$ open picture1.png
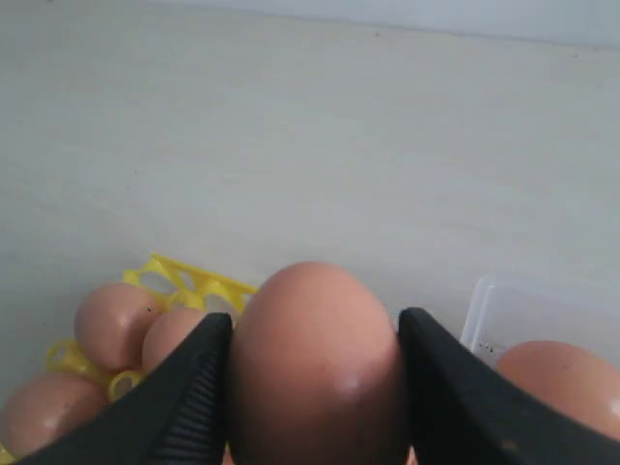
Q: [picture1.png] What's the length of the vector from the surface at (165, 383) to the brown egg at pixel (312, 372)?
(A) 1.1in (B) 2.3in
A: A
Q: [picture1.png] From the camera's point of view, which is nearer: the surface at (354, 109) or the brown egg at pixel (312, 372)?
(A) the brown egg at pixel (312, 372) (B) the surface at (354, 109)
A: A
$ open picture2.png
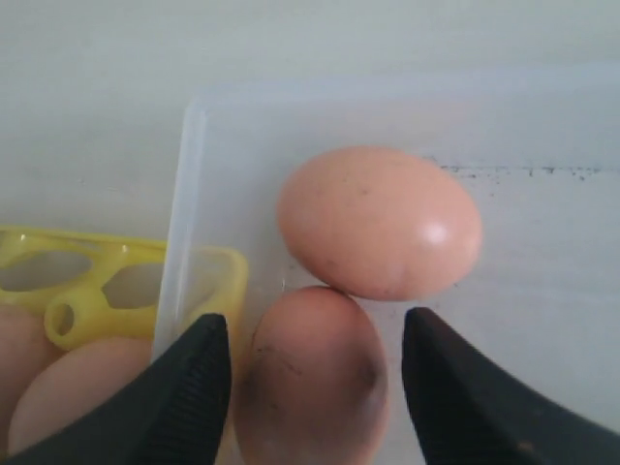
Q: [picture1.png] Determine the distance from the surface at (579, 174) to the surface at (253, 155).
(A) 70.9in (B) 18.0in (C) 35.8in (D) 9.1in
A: D
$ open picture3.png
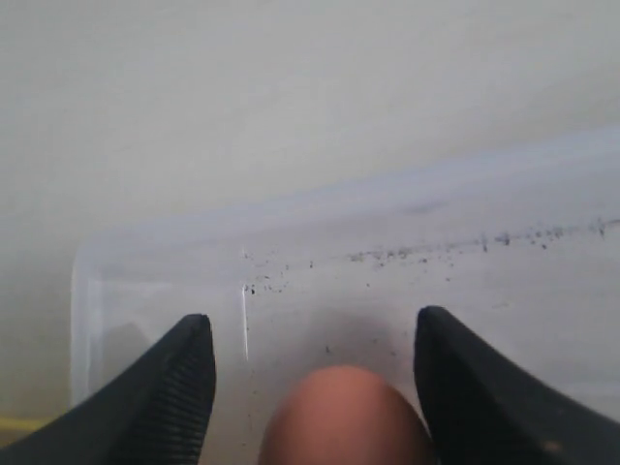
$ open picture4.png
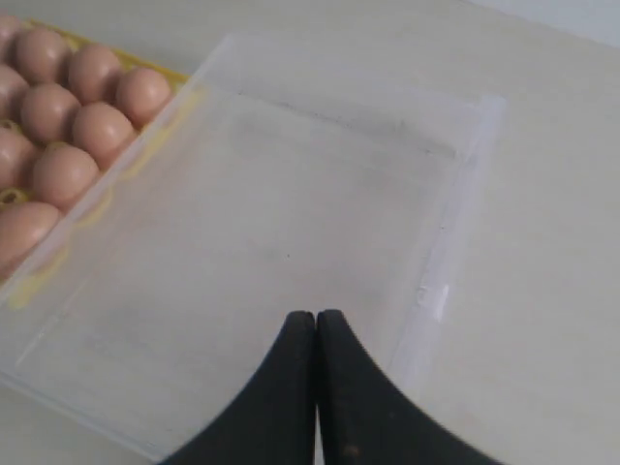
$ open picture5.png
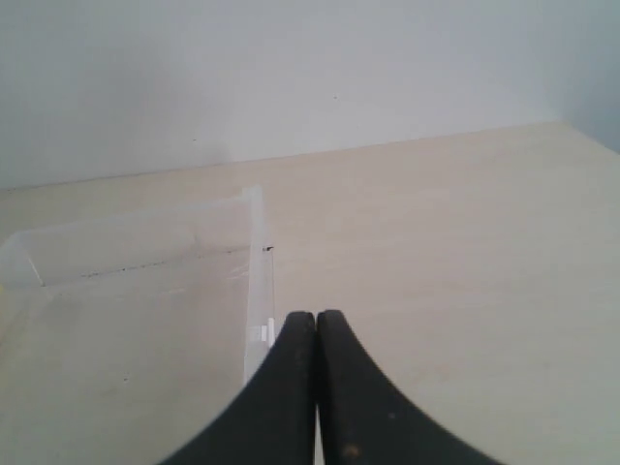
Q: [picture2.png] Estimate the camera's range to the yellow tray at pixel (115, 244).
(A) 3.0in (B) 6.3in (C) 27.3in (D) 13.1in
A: B
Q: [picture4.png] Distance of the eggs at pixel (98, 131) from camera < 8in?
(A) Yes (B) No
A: B
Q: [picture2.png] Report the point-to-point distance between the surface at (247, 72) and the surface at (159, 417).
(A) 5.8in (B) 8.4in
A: A
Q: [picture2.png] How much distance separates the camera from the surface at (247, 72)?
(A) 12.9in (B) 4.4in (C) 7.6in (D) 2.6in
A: C
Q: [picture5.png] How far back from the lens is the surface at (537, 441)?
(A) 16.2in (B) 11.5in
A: B
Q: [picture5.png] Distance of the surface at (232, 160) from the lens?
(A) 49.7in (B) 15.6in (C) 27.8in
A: C
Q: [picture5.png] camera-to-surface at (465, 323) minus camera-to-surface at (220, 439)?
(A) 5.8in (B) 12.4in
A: B
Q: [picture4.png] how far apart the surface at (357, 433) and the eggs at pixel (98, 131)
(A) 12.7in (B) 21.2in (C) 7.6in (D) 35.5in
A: A
